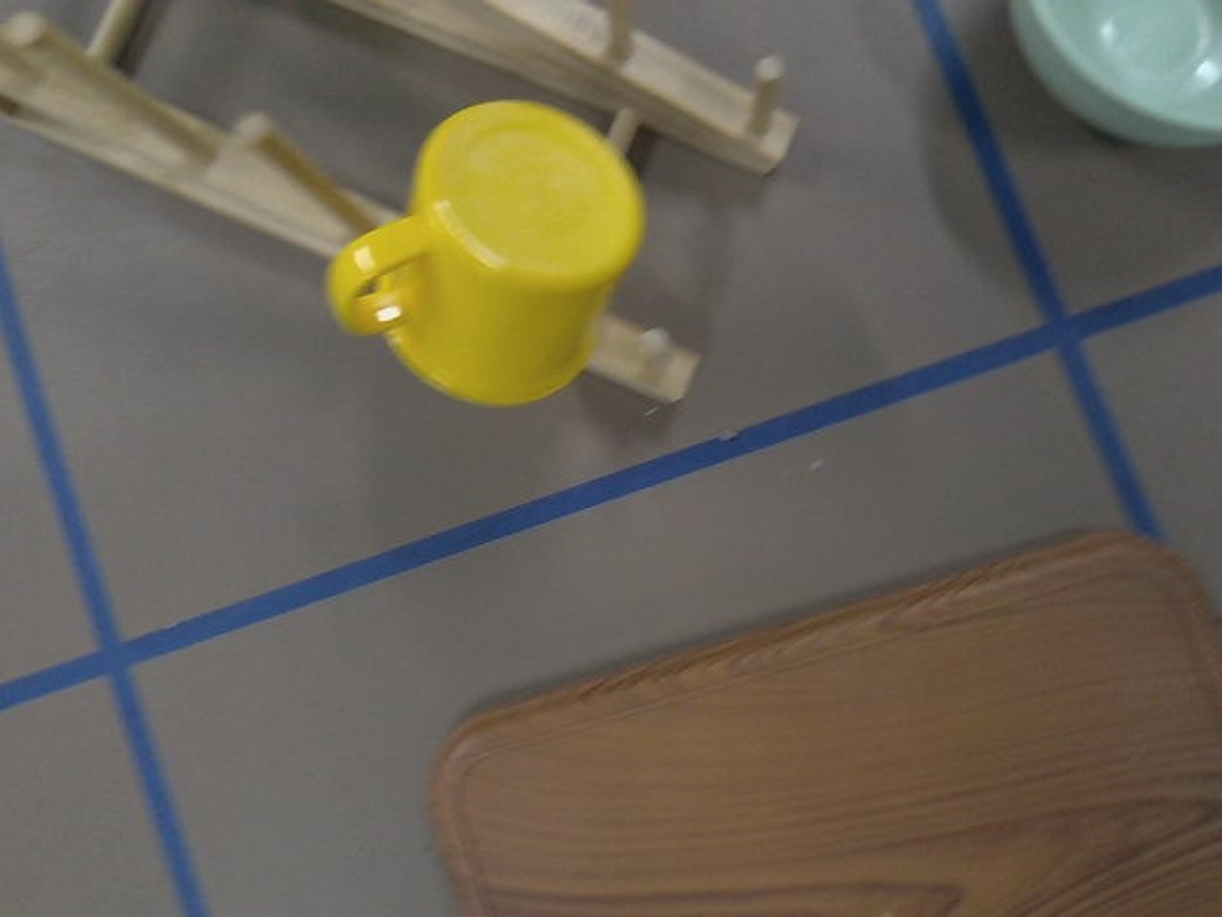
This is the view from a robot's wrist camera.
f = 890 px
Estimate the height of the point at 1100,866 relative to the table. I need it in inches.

roughly 0.7 in

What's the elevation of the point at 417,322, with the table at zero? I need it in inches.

roughly 3.6 in

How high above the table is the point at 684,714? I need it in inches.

roughly 0.6 in

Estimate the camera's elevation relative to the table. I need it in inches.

roughly 13.9 in

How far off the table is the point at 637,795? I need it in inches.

roughly 0.6 in

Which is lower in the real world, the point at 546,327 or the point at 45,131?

the point at 45,131

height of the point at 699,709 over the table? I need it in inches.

roughly 0.6 in

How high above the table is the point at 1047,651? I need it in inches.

roughly 0.6 in

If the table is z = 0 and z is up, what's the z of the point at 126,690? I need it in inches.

roughly 0.0 in

